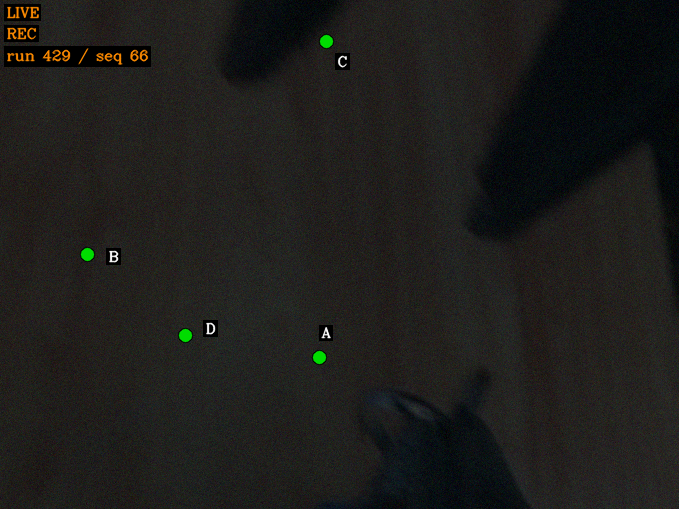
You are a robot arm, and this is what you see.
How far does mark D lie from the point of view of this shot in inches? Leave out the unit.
17.1
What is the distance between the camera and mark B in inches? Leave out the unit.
17.9
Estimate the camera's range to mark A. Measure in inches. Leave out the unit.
16.9
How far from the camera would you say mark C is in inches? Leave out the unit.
19.9
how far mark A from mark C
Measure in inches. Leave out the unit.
6.4
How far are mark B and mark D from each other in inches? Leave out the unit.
2.3
